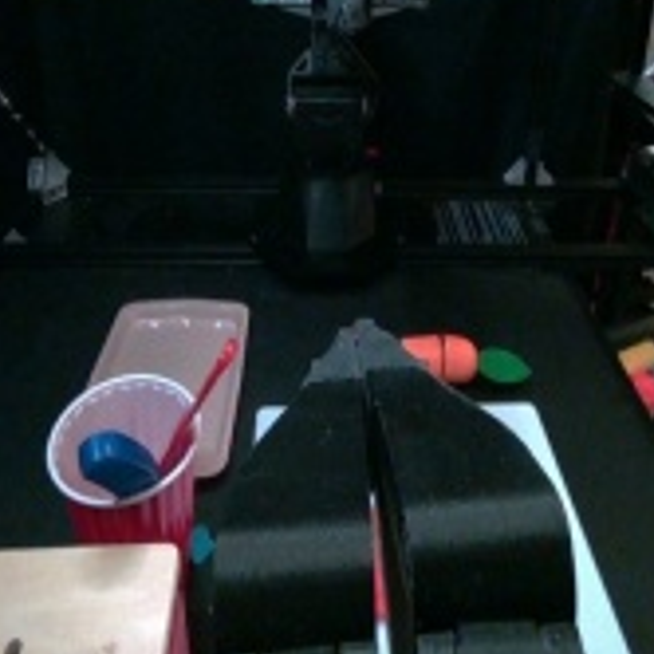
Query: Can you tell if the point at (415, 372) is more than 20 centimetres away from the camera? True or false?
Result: false
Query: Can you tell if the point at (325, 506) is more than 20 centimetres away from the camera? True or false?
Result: false
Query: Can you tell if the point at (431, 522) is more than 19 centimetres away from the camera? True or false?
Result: false
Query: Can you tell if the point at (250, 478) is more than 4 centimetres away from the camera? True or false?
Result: true
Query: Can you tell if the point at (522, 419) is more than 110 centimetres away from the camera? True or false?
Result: false
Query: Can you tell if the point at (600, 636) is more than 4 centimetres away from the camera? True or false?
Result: true
